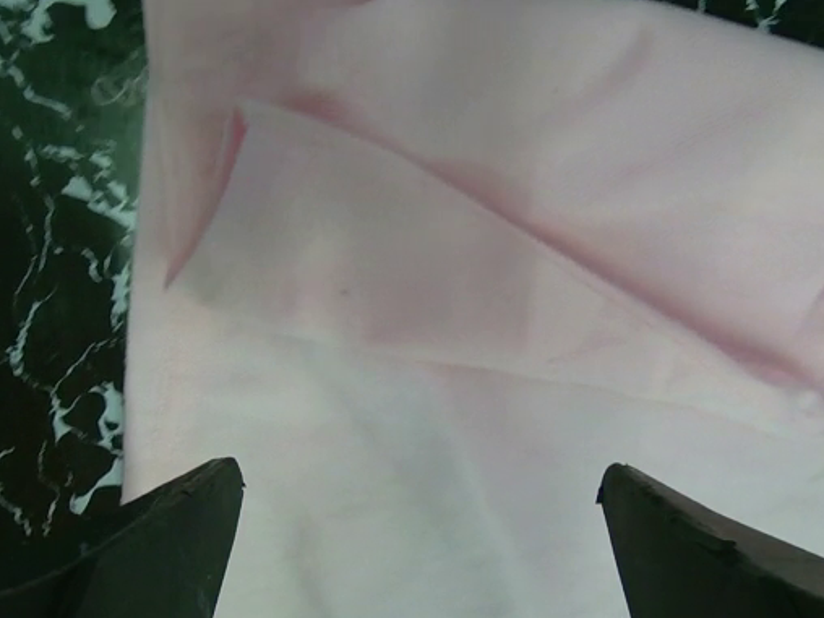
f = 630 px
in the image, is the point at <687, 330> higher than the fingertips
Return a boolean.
True.
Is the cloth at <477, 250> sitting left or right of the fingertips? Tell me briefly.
Pretty sure it's right.
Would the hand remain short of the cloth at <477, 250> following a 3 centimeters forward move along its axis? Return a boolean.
True
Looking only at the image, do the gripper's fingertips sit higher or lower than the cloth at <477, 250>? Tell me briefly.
In the image, the gripper's fingertips appear lower than the cloth at <477, 250>.
